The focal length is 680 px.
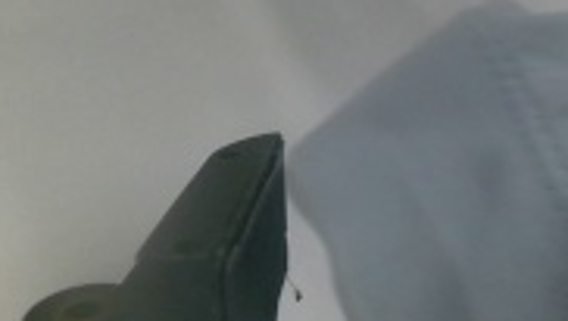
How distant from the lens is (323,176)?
0.561 feet

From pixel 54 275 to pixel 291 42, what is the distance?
89mm

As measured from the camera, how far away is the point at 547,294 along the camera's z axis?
0.121 metres

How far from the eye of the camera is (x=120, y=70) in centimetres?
20.5

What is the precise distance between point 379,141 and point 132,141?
66 millimetres

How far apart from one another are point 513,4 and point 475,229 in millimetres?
90

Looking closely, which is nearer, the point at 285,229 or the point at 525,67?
the point at 285,229

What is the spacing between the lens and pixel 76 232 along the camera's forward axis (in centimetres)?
17.4

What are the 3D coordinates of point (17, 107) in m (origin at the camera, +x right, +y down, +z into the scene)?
(-0.073, -0.015, 0.202)

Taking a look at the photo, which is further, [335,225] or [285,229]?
[335,225]

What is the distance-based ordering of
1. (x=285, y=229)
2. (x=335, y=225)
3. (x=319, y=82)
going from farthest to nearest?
(x=319, y=82)
(x=335, y=225)
(x=285, y=229)

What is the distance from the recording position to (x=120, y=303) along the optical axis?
0.071 m

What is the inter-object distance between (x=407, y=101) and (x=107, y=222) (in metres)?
0.080

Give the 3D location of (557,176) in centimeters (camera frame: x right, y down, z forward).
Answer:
(6.1, 0.4, 14.5)

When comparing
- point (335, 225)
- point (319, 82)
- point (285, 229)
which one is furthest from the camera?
point (319, 82)

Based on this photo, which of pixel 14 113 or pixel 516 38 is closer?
pixel 516 38

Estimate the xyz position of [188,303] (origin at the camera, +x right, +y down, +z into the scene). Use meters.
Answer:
(-0.010, 0.015, 0.074)

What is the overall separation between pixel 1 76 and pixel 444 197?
134 millimetres

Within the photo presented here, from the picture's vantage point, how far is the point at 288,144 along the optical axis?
0.592ft

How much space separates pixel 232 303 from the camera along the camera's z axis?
0.246 ft

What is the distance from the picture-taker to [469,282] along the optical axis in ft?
0.433

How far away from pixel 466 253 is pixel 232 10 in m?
0.114

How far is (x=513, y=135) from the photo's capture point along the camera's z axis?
0.158 metres
